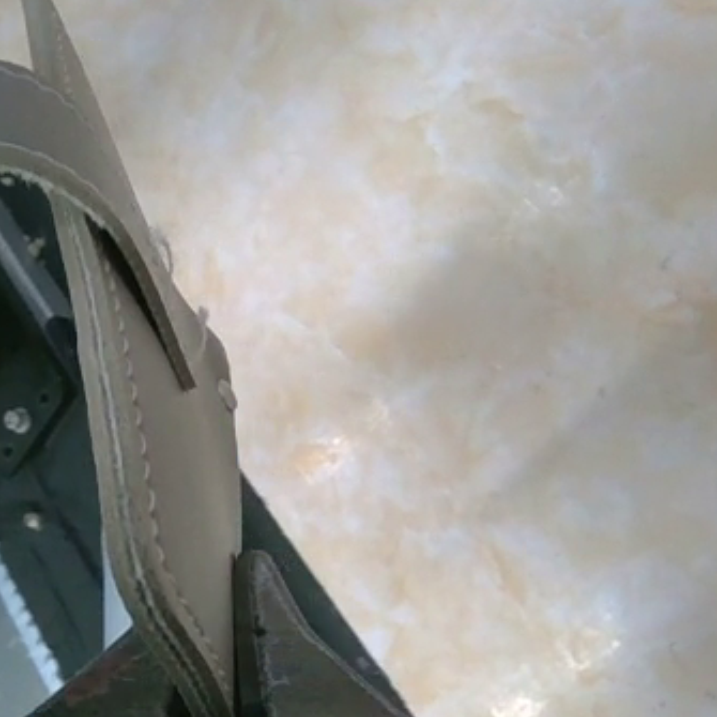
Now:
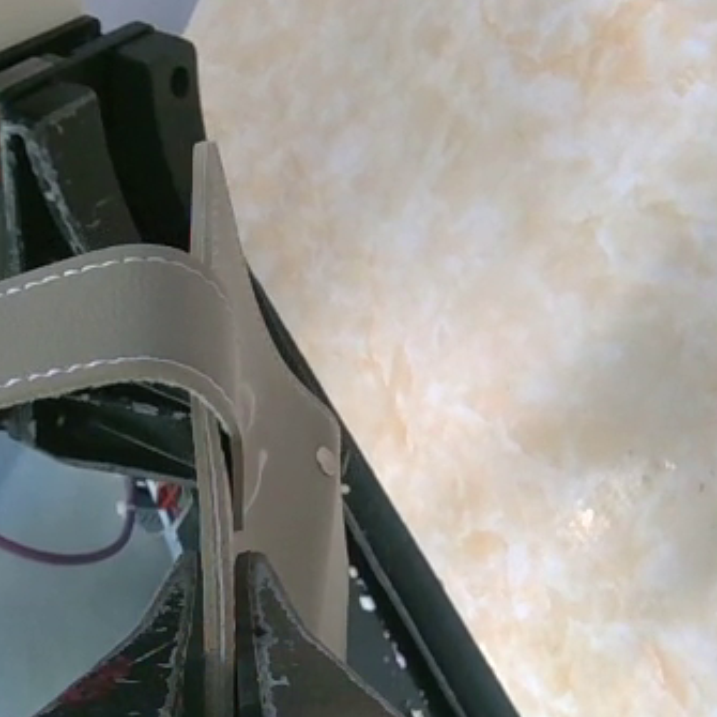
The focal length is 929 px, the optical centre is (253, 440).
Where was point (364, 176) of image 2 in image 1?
[164, 67]
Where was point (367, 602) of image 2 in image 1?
hidden
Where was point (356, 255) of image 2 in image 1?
[156, 154]
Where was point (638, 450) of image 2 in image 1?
[472, 353]
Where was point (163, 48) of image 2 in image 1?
moved
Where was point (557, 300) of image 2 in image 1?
[384, 201]
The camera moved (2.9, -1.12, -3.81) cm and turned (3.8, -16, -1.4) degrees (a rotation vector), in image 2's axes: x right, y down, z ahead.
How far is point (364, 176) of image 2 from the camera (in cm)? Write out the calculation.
Same point in image 1: (164, 67)
Lens distortion: small
With the camera's turn undone = (164, 67) rotated by (-3.8, 16, 1.4) degrees = (433, 134)
Shift in x = 433 − 364 = 69 px
Pixels from centre = 433 − 253 = 180 px
Depth = (focal length × move right − pixels from centre × move ahead) ÷ shift = (929 × 2.9 − 180 × (-3.81)) ÷ 69 = (2694.1 − (-685.8)) ÷ 69 = 3379.9 ÷ 69 = 49.0 cm
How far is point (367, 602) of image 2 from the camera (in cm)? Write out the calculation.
Same point in image 1: hidden, so can't triangulate
Depth ≈ 45.9 cm
